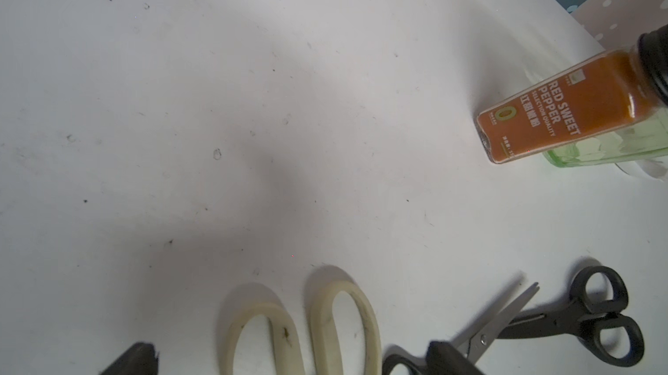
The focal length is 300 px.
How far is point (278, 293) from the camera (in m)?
0.153
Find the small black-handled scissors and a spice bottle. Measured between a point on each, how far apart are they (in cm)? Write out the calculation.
Small black-handled scissors: pixel (583, 317), depth ~ 23.3 cm
Spice bottle: pixel (615, 88), depth ~ 16.9 cm
Difference in the image plane ~ 15.6 cm
Depth difference = 23.3 - 16.9 = 6.4 cm
Straight-line distance = sqrt(difference in the image plane**2 + depth difference**2) = sqrt(15.6**2 + 6.4**2) = 16.9 cm
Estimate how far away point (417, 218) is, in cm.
19.9
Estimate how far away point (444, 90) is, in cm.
23.8
